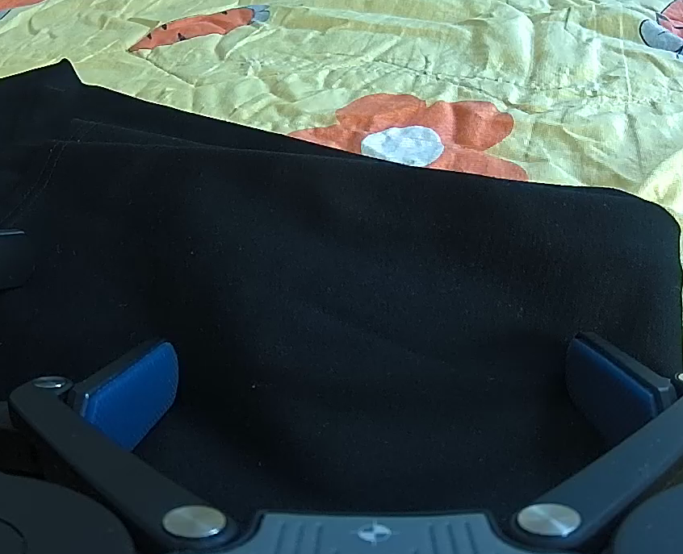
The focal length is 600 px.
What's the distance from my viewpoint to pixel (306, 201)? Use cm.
18.6 cm

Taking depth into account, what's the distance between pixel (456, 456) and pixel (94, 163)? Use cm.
16.5 cm

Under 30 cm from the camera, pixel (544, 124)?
yes

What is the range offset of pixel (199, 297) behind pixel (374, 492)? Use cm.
3.9 cm

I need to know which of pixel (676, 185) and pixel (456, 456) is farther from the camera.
pixel (676, 185)

